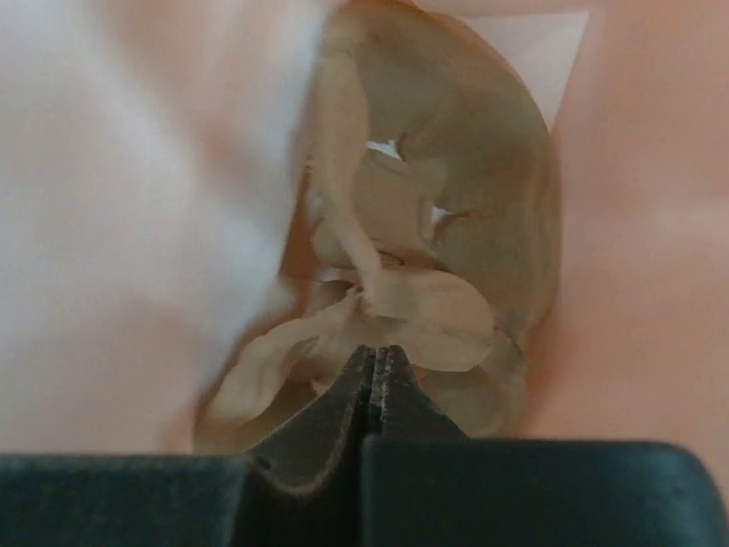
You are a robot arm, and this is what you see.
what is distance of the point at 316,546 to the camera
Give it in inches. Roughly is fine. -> Somewhere near 2 in.
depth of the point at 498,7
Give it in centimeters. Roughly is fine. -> It's about 23 cm away.
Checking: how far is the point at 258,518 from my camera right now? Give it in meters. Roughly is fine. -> 0.04 m, roughly.
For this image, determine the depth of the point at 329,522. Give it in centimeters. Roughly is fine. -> About 5 cm from the camera.
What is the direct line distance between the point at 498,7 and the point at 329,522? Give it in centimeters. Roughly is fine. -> That's roughly 23 cm.
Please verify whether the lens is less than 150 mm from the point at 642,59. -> no
